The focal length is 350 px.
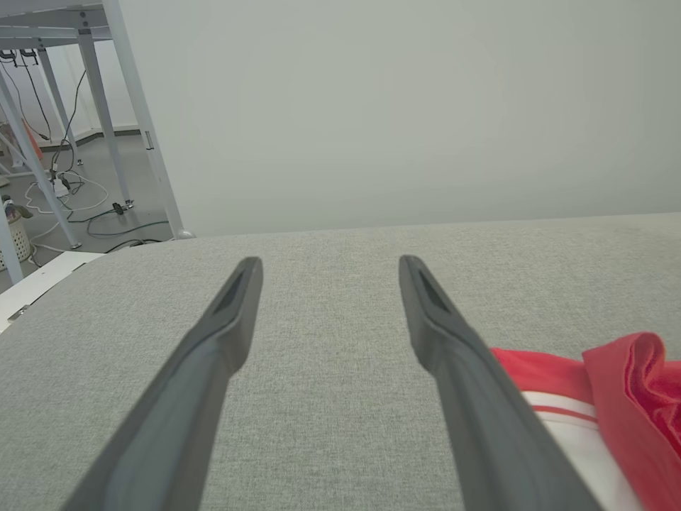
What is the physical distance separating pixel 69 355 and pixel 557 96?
0.74 meters

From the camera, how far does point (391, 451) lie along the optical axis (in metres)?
0.21

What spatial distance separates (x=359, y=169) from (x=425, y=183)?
0.13 meters

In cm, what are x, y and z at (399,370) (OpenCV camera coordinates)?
(4.2, 8.2, 25.4)

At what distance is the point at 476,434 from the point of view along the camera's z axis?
64mm

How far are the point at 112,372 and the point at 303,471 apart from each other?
0.17m

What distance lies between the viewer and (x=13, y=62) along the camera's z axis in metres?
1.74

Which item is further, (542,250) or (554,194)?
(554,194)

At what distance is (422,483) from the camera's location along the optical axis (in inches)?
7.69

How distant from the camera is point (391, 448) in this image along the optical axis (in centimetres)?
21.0

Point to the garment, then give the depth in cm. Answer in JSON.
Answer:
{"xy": [657, 405], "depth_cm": 16.6}

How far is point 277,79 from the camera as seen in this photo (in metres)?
0.56

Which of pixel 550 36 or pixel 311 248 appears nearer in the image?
pixel 311 248

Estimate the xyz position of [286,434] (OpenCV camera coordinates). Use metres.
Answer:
(-0.034, 0.113, 0.219)

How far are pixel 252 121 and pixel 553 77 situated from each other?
49.6 centimetres

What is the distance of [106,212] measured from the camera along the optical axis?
1.44 metres

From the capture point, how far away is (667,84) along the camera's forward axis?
1.811 ft
